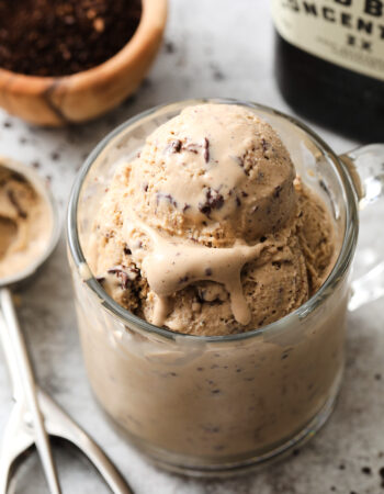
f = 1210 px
Q: narrower than 0.05 metres, the mug rim at pixel (234, 337)? Answer yes or no.
A: No
Q: The mug rim at pixel (234, 337) — depth in m?
A: 0.34 metres from the camera.
